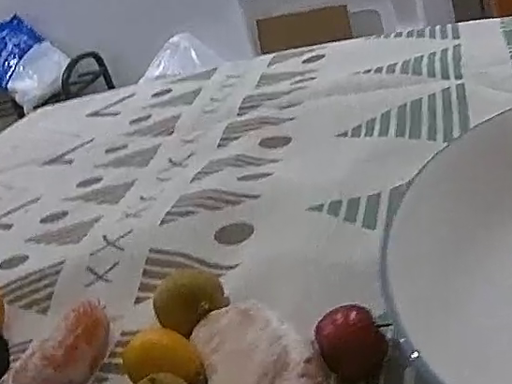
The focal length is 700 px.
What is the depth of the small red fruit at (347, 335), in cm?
21.9
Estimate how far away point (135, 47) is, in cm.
191.7
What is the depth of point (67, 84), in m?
1.828
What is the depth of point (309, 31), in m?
1.696
